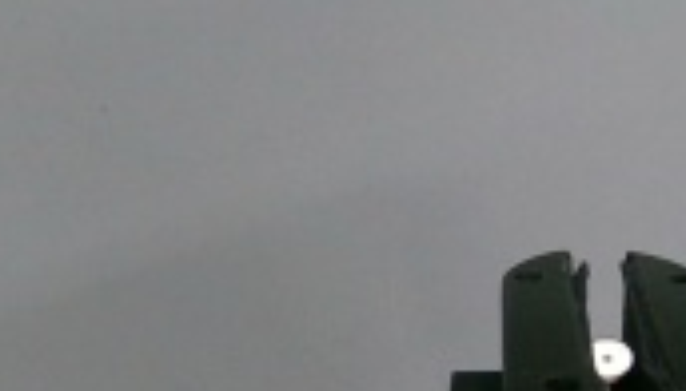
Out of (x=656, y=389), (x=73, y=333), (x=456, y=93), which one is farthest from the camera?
(x=456, y=93)

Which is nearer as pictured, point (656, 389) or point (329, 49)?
point (656, 389)

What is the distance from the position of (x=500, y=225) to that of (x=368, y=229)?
0.083ft

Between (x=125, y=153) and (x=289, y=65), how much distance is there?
3.6 cm

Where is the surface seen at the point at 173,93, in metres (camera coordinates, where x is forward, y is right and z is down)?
(0.177, -0.031, -0.019)

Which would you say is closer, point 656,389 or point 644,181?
point 656,389

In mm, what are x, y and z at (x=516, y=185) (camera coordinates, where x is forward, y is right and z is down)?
(169, 34, -2)

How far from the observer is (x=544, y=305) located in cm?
9.3

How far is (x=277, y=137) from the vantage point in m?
0.17

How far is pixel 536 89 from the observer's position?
18.0cm

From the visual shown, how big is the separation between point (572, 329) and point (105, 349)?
3.57 inches

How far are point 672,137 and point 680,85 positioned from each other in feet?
0.05

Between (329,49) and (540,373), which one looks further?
(329,49)

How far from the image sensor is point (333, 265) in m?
0.16

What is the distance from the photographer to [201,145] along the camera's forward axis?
171 mm

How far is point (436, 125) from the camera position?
17.5 cm

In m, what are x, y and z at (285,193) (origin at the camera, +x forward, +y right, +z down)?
(0.167, -0.010, 0.000)

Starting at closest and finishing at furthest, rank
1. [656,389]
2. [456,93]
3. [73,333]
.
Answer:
[656,389] → [73,333] → [456,93]

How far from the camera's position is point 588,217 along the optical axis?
16.5 cm

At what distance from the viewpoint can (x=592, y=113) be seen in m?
0.18

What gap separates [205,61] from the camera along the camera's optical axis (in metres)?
0.18

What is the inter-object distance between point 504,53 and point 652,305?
0.10 m

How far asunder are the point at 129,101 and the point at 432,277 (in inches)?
2.61
